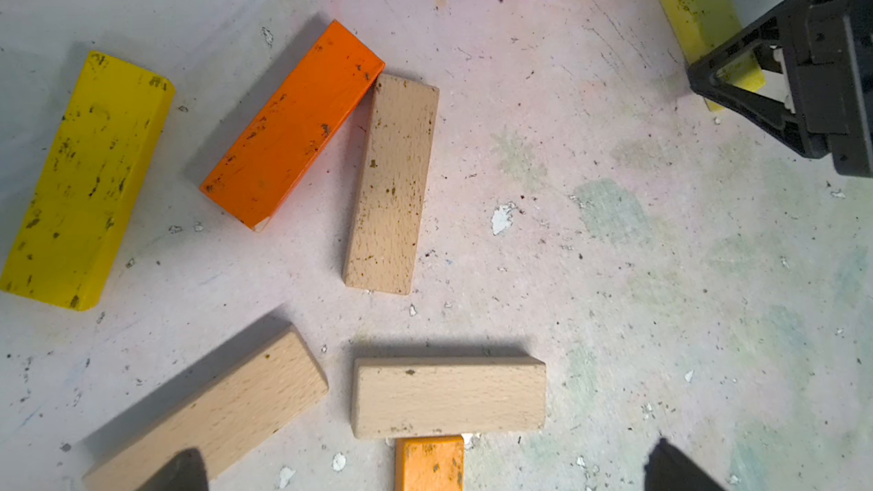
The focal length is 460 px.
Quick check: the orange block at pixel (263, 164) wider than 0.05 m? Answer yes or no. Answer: No
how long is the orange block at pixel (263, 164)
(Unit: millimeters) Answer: close to 86 mm
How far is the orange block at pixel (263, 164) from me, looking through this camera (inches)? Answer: Approximately 7.5 in.
